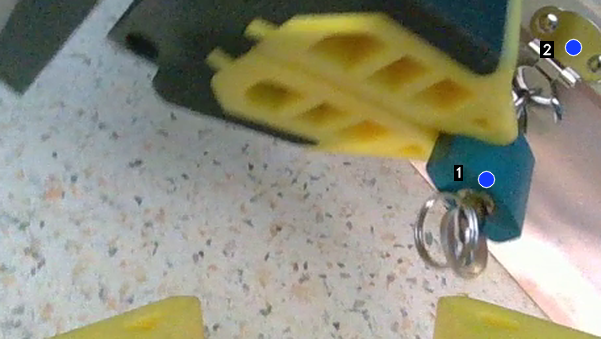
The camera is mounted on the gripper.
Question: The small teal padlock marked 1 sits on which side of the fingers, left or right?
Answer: right

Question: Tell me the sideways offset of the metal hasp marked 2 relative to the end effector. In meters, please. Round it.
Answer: right 0.06 meters

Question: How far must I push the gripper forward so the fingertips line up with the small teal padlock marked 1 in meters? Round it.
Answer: ~0.02 meters

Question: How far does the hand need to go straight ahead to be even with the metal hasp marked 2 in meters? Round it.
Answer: ~0.05 meters

